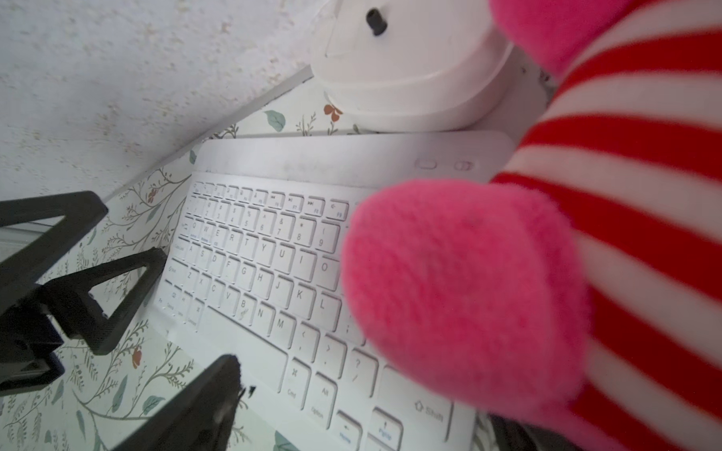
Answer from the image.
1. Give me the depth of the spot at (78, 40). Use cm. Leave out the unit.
20
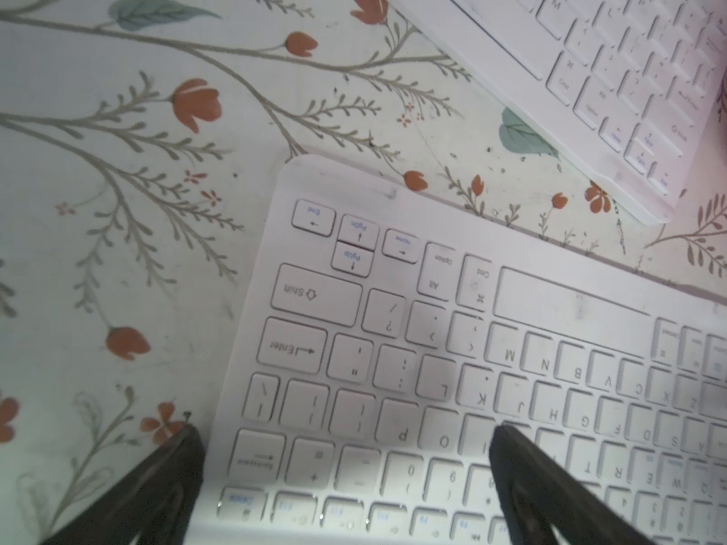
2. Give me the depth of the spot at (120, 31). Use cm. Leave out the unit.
9
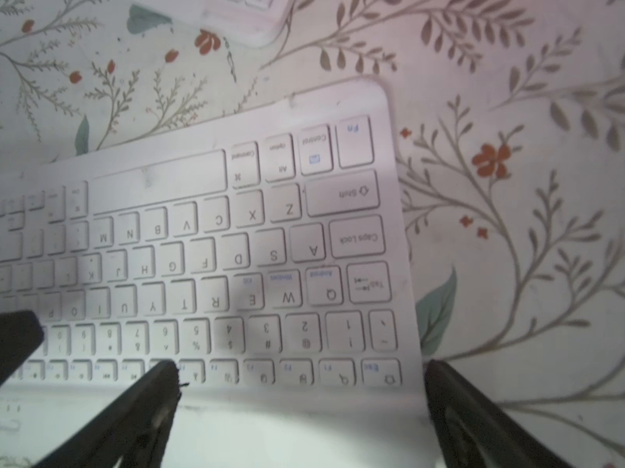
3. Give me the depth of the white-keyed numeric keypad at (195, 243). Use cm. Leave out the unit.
13
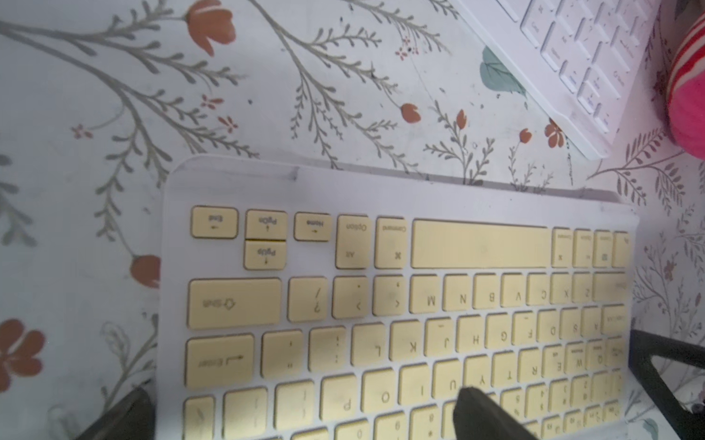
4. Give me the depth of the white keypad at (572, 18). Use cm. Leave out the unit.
17
